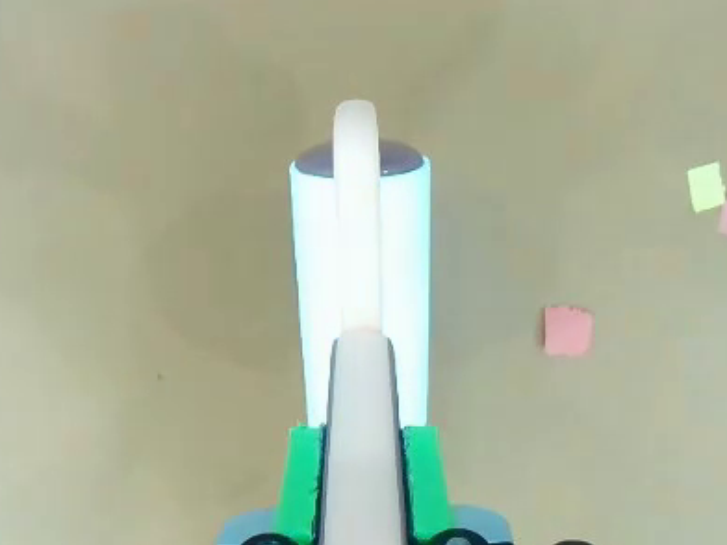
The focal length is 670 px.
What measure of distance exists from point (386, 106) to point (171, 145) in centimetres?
8.7

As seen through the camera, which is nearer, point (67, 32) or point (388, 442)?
point (388, 442)

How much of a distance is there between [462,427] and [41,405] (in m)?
0.198

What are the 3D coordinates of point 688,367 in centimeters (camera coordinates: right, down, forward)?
(16.3, 4.7, 30.9)

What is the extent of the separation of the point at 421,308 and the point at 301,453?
0.080m

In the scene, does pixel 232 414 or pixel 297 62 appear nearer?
pixel 297 62

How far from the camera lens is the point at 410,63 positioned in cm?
25.7

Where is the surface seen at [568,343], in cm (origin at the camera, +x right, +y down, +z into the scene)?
(9.4, 3.2, 29.8)

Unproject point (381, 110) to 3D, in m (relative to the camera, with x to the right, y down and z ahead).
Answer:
(0.007, -0.064, 0.262)

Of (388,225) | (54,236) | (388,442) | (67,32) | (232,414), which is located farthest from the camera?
(232,414)

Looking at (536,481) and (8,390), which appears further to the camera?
(536,481)

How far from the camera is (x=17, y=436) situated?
0.947 ft

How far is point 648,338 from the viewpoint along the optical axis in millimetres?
302

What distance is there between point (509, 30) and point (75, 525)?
0.310m

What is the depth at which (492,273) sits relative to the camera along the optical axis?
0.936 ft

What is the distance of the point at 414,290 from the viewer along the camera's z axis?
20.1cm

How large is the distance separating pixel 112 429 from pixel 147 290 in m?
0.072

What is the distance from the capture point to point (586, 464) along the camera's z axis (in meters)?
0.320

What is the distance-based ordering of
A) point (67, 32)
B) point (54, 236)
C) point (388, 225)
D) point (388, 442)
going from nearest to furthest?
point (388, 442) < point (388, 225) < point (67, 32) < point (54, 236)

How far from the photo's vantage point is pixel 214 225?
0.884 feet

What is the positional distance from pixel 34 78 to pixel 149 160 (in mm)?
61

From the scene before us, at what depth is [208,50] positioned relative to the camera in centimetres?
24.9

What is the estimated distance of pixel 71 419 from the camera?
0.289m
